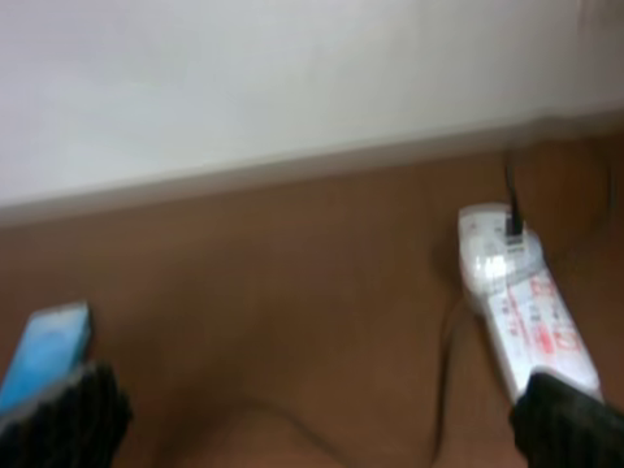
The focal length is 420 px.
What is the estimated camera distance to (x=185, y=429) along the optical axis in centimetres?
37.7

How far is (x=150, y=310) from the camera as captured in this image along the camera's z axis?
0.48m

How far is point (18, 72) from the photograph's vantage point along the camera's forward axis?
1.747 feet

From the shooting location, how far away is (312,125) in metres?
0.60

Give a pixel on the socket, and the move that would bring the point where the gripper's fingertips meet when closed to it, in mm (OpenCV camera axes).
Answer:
(505, 267), offset (169, -5, 274)

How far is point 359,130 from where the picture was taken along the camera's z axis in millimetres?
603

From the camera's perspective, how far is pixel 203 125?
1.937 ft

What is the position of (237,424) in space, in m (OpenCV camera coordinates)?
(-0.065, 0.167, 0.372)

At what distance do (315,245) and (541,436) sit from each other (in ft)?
1.39

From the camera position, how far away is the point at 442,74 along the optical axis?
54.8 cm

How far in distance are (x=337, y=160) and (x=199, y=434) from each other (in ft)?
1.31

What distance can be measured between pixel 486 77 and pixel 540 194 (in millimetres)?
173

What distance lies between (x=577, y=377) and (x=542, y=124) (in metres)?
0.41

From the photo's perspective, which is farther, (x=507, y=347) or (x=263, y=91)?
(x=263, y=91)

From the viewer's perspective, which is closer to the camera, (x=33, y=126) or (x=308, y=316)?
(x=308, y=316)

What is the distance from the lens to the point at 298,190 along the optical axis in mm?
583

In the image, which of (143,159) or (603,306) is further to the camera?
(143,159)

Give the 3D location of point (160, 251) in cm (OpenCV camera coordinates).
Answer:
(-19.4, 2.3, 54.6)
